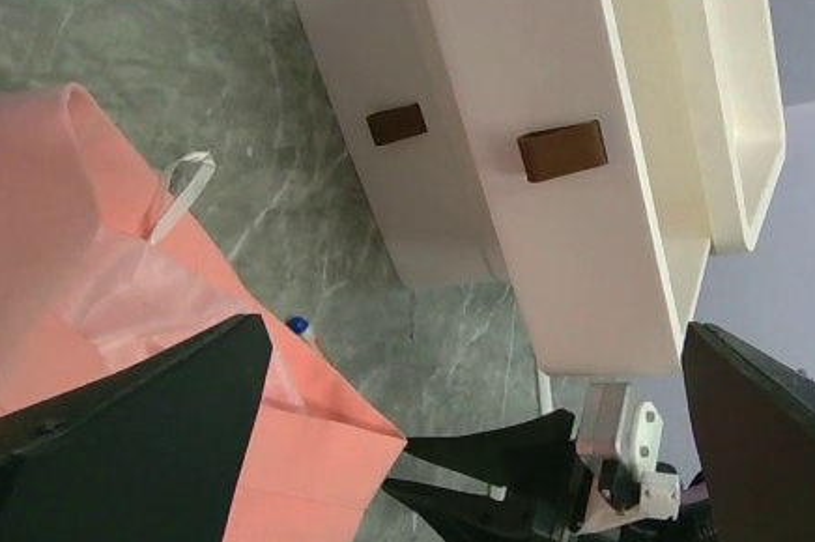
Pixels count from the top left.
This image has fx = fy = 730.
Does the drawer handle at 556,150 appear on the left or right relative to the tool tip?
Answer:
right
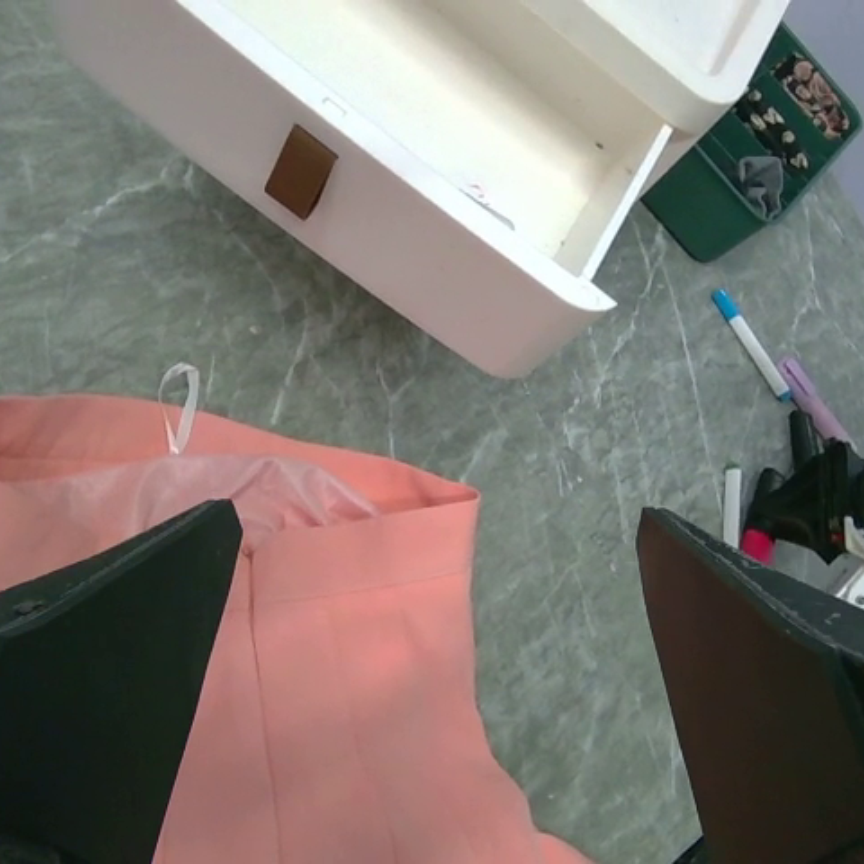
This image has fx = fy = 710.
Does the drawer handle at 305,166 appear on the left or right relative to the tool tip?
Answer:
left
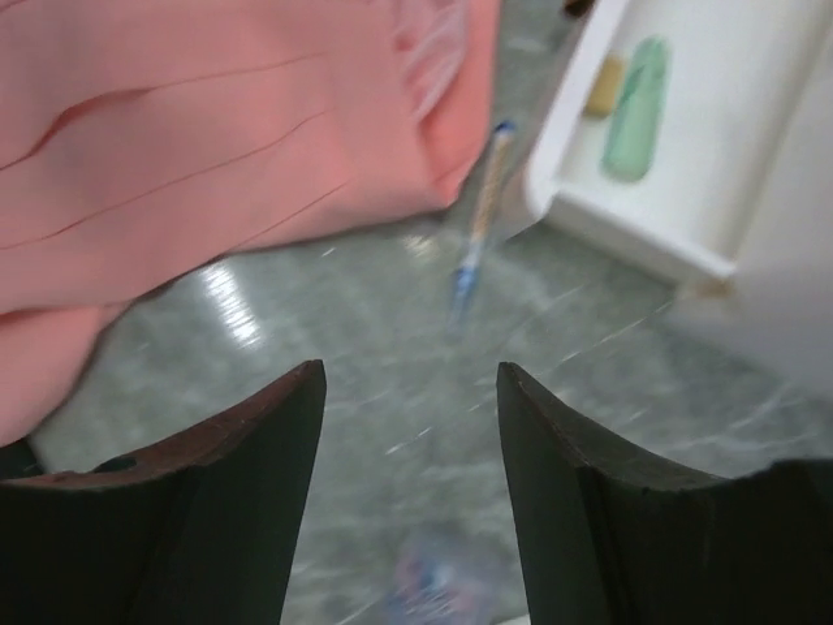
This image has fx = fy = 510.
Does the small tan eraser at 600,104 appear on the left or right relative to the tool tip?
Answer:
right
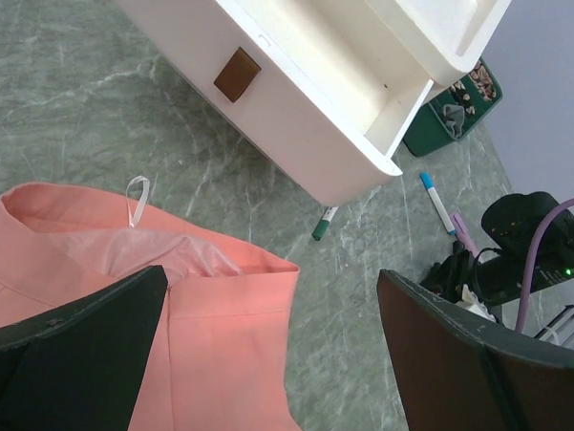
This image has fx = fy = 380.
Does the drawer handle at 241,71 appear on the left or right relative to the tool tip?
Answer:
left
